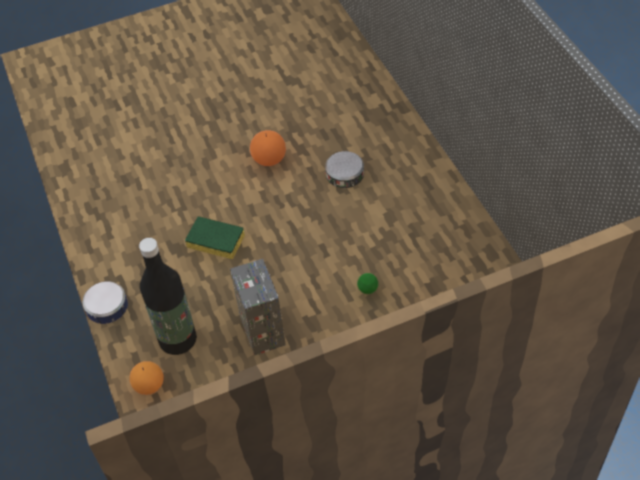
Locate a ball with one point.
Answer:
(367, 283)

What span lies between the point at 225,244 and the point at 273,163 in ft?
0.796

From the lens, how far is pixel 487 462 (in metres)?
1.706

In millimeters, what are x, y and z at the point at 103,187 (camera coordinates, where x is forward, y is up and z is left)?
(2146, 117, 483)

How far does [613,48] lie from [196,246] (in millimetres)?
2251

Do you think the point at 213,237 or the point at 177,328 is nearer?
the point at 177,328

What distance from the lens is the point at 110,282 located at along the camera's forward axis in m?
1.940

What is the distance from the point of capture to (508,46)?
1.691 meters

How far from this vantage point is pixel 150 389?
5.850ft

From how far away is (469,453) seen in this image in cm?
164.1

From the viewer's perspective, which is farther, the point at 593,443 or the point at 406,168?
the point at 406,168

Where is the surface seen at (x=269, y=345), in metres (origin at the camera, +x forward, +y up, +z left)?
(1.847, -0.202, 0.097)

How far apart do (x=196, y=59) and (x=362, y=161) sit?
56.4 centimetres

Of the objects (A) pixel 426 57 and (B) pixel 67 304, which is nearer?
(A) pixel 426 57

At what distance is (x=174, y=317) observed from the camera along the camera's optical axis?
1.772 metres

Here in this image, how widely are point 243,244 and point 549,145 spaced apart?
2.244ft

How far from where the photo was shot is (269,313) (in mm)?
1766

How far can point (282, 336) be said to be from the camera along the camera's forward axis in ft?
6.034
